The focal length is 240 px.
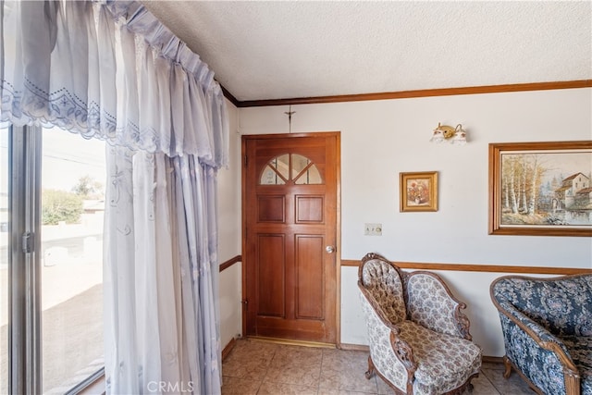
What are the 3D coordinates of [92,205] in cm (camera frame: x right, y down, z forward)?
(-102, 4, 118)

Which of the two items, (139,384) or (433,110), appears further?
(433,110)

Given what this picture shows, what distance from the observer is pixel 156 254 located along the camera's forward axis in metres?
1.20

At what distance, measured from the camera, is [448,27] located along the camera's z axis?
140cm

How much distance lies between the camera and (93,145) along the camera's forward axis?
47.2 inches

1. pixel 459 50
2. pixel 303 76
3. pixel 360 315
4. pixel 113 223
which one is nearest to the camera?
pixel 113 223

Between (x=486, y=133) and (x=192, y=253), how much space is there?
2663mm

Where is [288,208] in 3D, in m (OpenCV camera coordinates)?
(-0.08, 0.12, 2.47)

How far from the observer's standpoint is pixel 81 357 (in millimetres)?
1184

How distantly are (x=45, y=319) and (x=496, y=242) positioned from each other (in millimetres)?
3122

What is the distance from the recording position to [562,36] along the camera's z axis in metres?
1.48

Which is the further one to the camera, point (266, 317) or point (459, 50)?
point (266, 317)

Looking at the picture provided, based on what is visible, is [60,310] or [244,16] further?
[244,16]

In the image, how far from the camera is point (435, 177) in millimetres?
2211

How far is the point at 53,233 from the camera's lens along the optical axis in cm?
102

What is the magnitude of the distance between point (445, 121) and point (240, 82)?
6.38ft

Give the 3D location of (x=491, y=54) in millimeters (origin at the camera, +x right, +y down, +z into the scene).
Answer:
(1377, -1009, 1661)

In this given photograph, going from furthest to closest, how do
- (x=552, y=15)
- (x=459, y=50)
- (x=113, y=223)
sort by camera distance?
(x=459, y=50), (x=552, y=15), (x=113, y=223)

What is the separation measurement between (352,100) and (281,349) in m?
2.57

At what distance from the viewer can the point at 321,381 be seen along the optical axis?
1.90m

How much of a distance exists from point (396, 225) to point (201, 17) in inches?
86.8

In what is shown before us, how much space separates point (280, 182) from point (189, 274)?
4.35ft

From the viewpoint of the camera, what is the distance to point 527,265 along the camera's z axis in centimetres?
211
